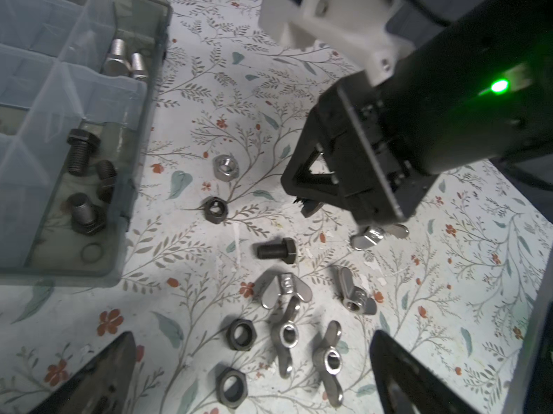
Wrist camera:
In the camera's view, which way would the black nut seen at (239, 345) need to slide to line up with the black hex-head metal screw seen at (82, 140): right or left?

Left.

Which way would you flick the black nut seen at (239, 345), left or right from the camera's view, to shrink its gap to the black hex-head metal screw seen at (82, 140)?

Left.

